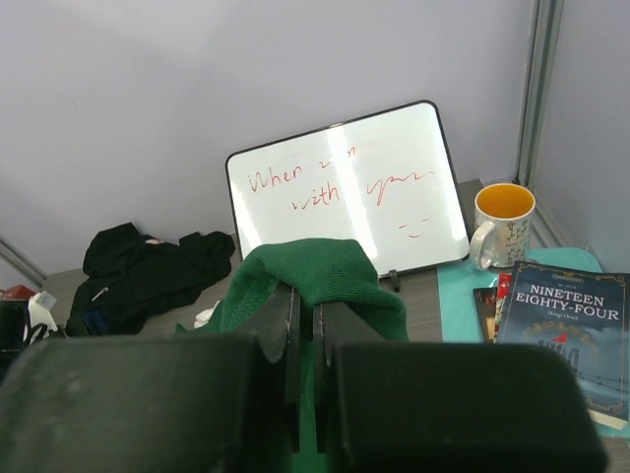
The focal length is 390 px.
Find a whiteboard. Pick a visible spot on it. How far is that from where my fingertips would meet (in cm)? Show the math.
Where the fingertips would meet: at (309, 282), depth ≈ 14.9 cm
Whiteboard: at (368, 179), depth ≈ 70.3 cm
Ahead = object depth − fingertip depth = 70.3 − 14.9 = 55.4 cm
Right of the fingertips ≈ 9.7 cm
Down from the fingertips ≈ -12.0 cm
Total distance = √(ahead² + right² + down²) = √(55.4² + 9.7² + (-12.0)²) = 57.5 cm
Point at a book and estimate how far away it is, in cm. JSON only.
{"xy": [567, 310], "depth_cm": 52.5}
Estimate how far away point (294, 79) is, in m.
0.67
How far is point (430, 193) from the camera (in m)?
0.68
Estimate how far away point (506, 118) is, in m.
0.74
